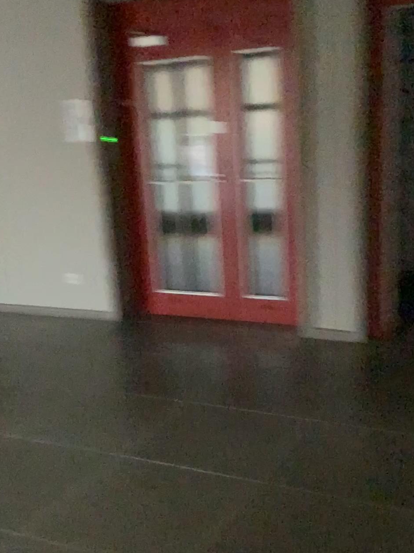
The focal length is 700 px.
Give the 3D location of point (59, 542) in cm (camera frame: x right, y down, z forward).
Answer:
(-54, 97, 252)

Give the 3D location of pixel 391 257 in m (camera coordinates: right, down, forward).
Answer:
(1.27, -0.13, 4.85)

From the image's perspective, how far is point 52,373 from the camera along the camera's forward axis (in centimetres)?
432

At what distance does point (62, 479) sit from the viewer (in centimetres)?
300

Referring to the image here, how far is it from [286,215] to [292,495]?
2493mm

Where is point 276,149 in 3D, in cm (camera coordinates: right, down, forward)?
(48, -88, 492)

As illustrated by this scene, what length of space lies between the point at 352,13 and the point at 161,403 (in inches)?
104

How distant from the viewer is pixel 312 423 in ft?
11.3

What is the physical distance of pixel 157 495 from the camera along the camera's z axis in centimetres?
283

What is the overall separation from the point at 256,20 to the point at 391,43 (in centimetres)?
94

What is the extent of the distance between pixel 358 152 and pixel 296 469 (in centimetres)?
234

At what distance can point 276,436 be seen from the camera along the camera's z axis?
332 centimetres

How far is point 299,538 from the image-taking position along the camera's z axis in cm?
246

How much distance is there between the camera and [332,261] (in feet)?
15.5

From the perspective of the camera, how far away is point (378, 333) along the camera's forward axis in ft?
15.6

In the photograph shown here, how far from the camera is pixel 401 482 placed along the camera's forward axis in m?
2.81
